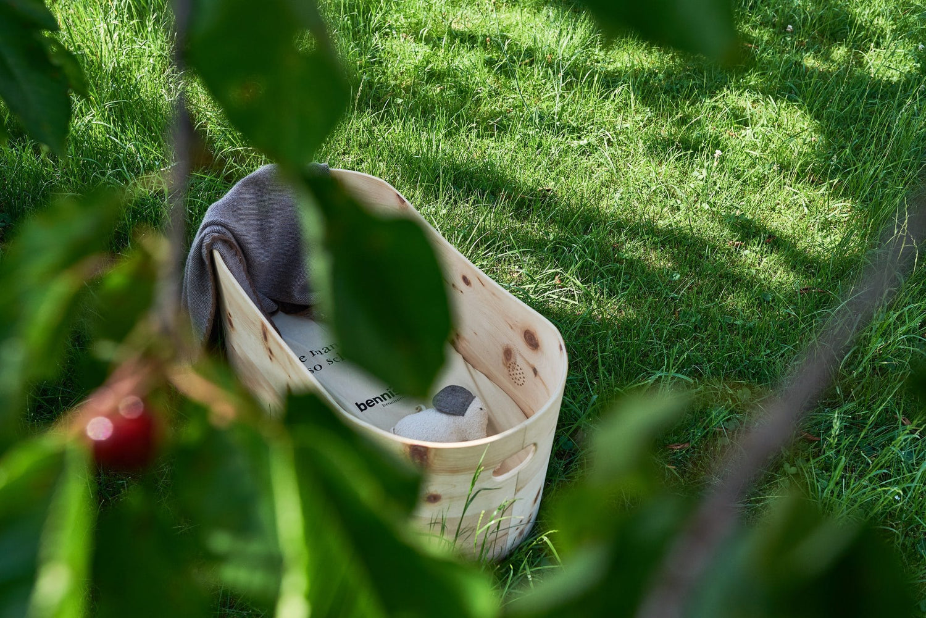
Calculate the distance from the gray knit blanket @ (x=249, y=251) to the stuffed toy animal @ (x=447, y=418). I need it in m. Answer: 0.55 m
